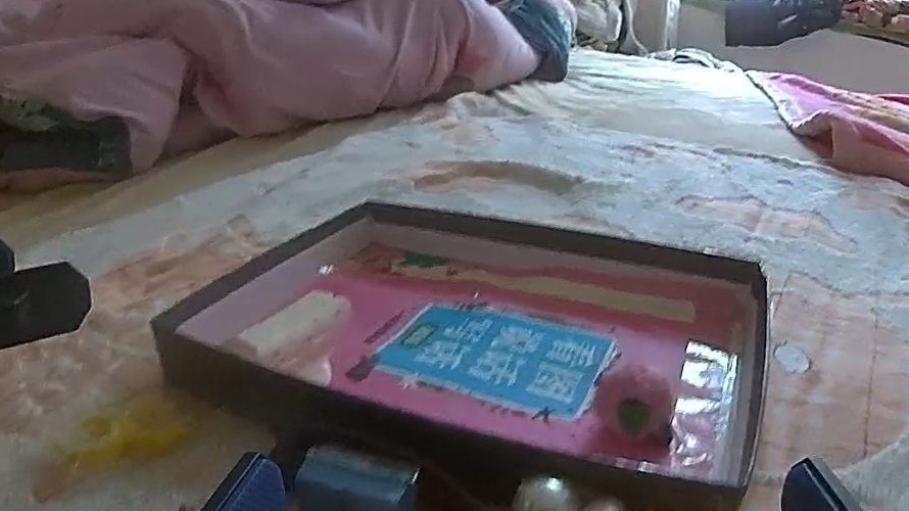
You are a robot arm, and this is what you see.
Which way, left or right, should the robot turn its wrist to bring the pink pompom to the middle of the picture?

Right

If you read the photo like a line of English text, does the pink pompom come before or after the middle?

After

